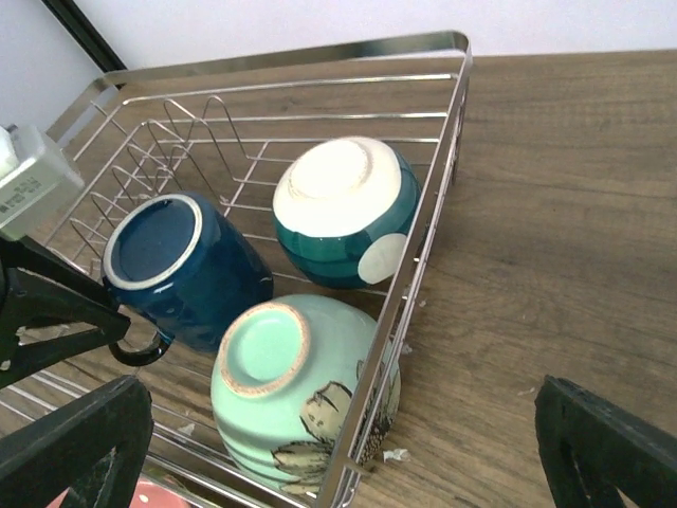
camera-to-point 513,220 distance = 0.313 m
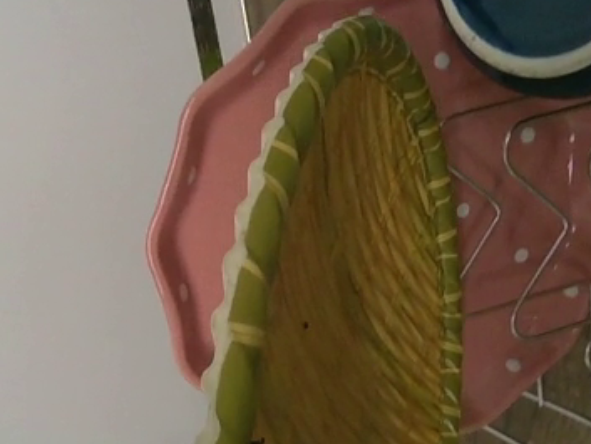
camera-to-point 19,77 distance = 0.427 m
